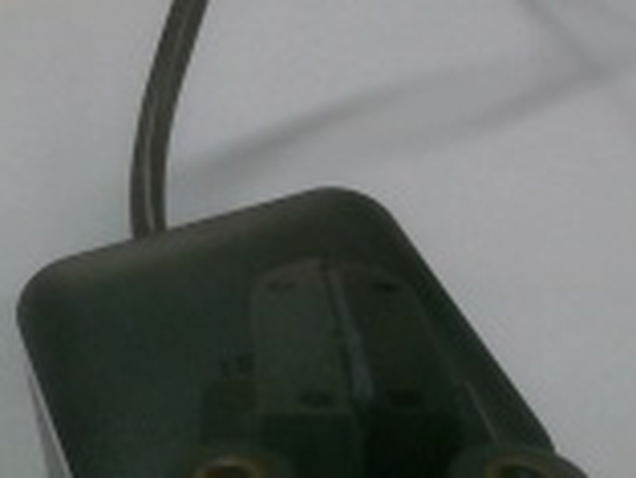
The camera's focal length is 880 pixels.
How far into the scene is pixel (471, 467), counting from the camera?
Somewhere near 7.5 centimetres.
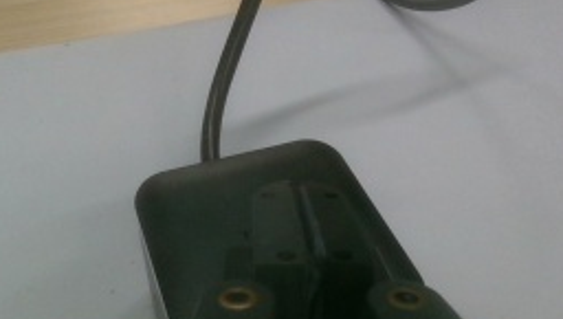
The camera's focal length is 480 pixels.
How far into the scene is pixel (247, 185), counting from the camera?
Somewhere near 11.1 centimetres.
